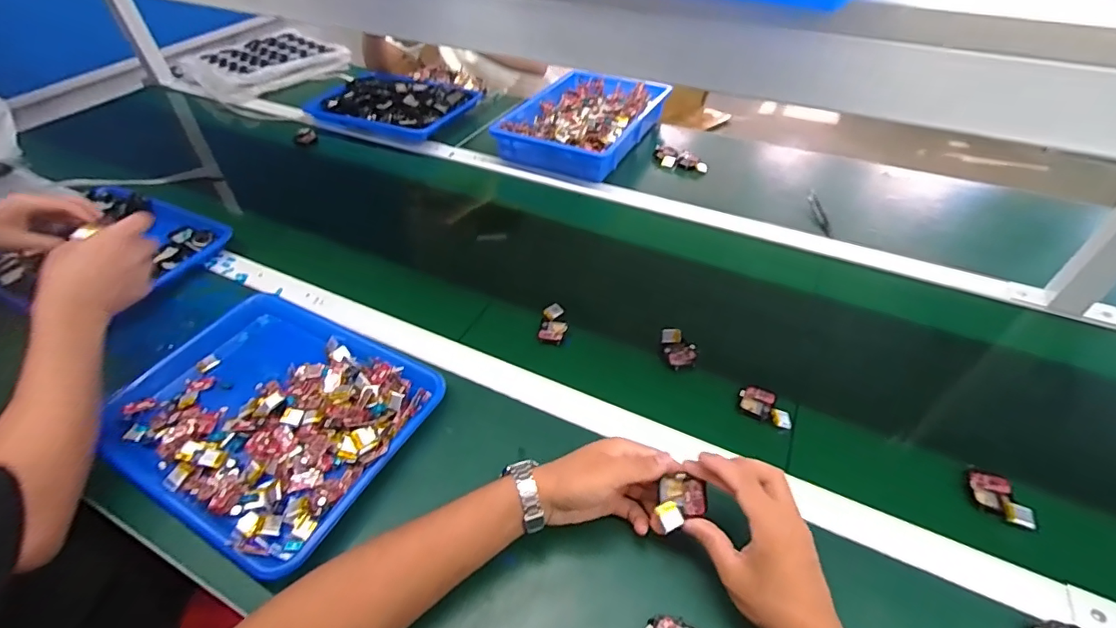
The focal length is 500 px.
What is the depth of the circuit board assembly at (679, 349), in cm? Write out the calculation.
Opposite edges: (678, 328), (678, 370)
True span ≈ 5.3 cm
Span in the image = 370 - 328 = 42 px
Depth = focal length · true span / span in the image = 500 · 5.3 / 42 = 63.1 cm
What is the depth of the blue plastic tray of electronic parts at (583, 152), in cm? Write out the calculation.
Opposite edges: (489, 133), (671, 88)
True span ≈ 38.7 cm
Span in the image = √((671 - 489)² + (133 - 88)²) = 187 px
Depth = focal length · true span / span in the image = 500 · 38.7 / 187 = 103.5 cm
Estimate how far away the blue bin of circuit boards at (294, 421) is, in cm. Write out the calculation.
Opposite edges: (353, 331), (187, 526)
True span ≈ 29.4 cm
Span in the image = √((353 - 187)² + (526 - 331)²) = 256 px
Depth = focal length · true span / span in the image = 500 · 29.4 / 256 = 57.4 cm
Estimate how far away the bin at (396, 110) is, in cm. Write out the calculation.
Opposite edges: (304, 109), (481, 96)
True span ≈ 39.7 cm
Span in the image = √((481 - 304)² + (109 - 96)²) = 177 px
Depth = focal length · true span / span in the image = 500 · 39.7 / 177 = 112.1 cm
